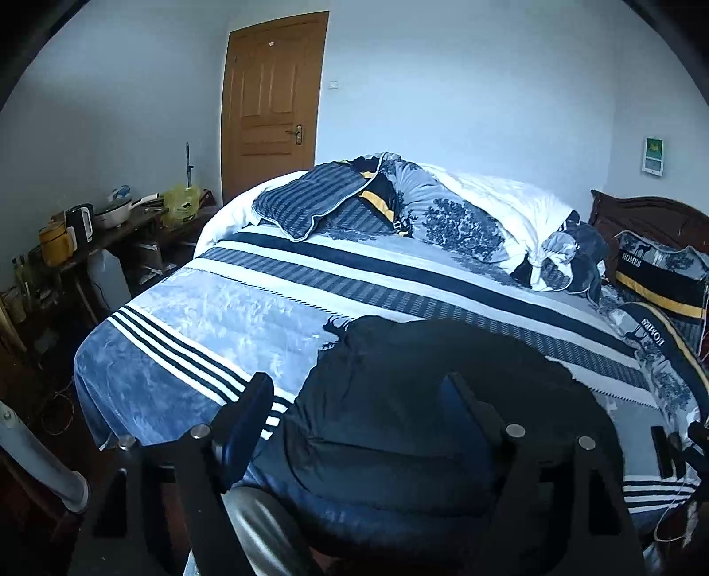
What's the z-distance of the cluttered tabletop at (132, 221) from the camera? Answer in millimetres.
Roughly 1118 mm.

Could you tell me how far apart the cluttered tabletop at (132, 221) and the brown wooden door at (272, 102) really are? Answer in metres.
Roughly 1.508 m.

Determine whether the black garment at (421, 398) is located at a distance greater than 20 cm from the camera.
yes

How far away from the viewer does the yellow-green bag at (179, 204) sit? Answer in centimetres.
It's about 133.1 cm away.

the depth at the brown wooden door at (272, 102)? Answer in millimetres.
Roughly 1758 mm.

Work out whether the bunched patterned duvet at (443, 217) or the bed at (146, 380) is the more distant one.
The bunched patterned duvet is further away.

